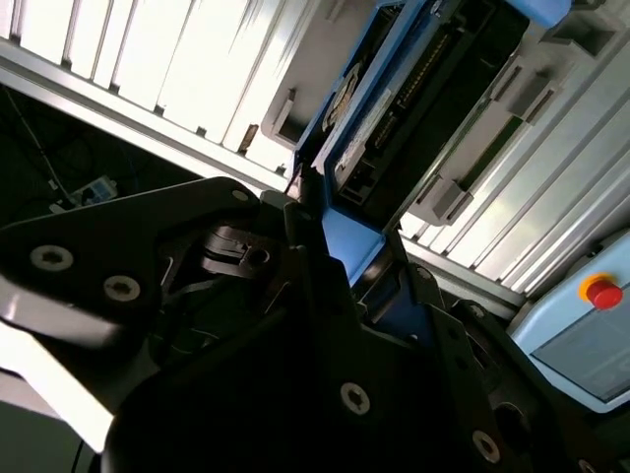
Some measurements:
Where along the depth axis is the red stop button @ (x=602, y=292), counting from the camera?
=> Around 38.4 centimetres
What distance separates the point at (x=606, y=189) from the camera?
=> Around 39.0 centimetres
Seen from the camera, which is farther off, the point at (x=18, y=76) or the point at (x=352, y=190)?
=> The point at (x=18, y=76)
